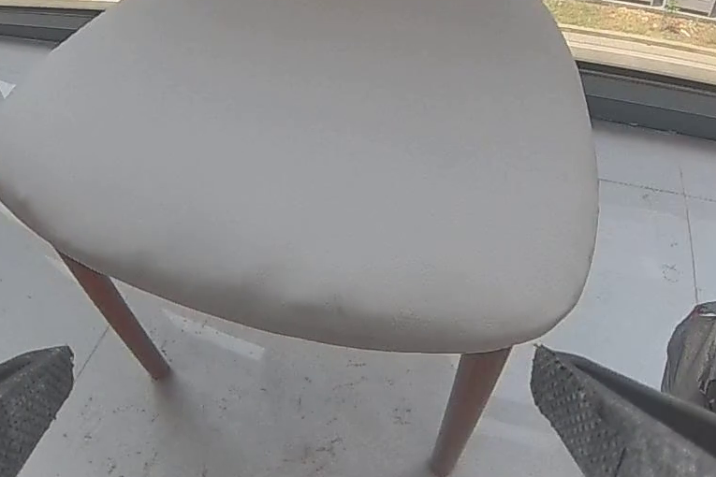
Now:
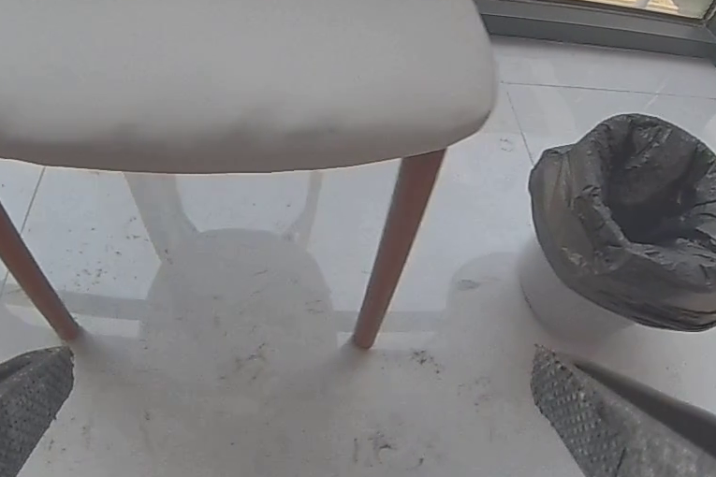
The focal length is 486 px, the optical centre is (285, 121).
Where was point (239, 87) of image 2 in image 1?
[257, 238]
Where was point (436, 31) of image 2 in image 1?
[516, 197]
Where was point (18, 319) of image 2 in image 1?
[120, 345]
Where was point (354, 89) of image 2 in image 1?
[382, 267]
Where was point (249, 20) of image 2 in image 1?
[301, 154]
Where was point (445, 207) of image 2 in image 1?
[580, 336]
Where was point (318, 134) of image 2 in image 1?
[326, 311]
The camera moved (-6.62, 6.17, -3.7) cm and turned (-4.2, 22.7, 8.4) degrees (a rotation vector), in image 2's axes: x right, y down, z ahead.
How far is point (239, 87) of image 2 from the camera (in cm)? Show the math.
Match in image 1: (257, 238)
Lens distortion: small
With the camera's turn undone = (257, 238) rotated by (4.2, -22.7, -8.4) degrees = (68, 229)
Shift in x = 68 - 239 = -171 px
Pixels from centre = 68 - 285 = -217 px
Depth = (focal length × move right - pixels from centre × move ahead) / shift = (486 × (-6.62) - (-217) × (-3.7)) / (-171) = (-3217.32 - 802.9) / (-171) = -4020.22 / (-171) = 23.5 cm
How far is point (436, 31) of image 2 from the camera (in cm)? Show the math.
Match in image 1: (516, 197)
Lens distortion: too large to triangulate
Depth ≈ 27.7 cm
